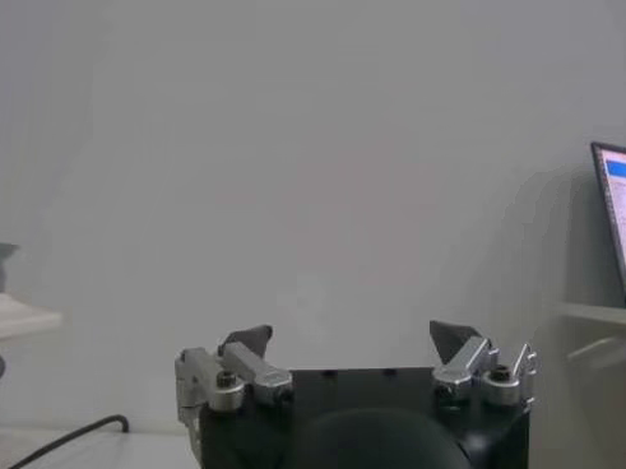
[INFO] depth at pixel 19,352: 53.6 cm
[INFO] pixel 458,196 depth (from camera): 60.8 cm
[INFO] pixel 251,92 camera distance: 58.4 cm
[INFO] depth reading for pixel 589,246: 61.7 cm
